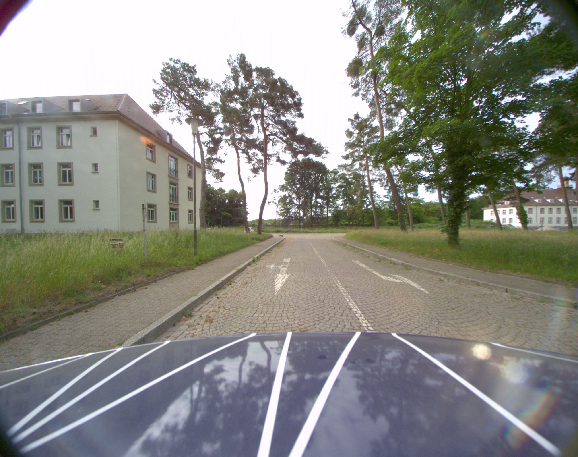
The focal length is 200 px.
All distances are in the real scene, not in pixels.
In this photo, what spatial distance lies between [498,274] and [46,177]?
3313 cm

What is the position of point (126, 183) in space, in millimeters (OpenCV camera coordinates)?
(-16046, -4635, 19917)

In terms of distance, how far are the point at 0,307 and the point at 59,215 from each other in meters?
24.3

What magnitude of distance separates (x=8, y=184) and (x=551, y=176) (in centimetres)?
7641

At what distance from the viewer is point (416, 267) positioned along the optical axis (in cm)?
785

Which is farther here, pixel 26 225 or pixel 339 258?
pixel 26 225

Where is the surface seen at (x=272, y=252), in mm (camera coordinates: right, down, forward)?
(-1153, 1406, 13084)

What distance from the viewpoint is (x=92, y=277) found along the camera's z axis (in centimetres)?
460

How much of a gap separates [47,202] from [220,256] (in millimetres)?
22681

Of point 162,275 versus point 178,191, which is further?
point 178,191

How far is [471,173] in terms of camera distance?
28.5ft

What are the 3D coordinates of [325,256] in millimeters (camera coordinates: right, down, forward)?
(1968, 1418, 11298)

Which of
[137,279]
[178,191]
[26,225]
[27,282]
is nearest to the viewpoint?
[27,282]

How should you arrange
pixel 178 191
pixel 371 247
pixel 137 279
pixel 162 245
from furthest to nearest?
pixel 178 191 > pixel 371 247 > pixel 162 245 > pixel 137 279

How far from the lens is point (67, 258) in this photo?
4.38 m

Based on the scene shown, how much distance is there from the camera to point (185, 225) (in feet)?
98.6

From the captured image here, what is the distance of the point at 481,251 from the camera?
7.85m

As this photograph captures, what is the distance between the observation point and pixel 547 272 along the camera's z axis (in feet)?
18.1

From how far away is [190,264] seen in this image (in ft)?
24.1

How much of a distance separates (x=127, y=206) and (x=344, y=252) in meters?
21.1

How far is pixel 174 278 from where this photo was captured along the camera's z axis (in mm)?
6024

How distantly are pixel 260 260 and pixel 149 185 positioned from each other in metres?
20.7
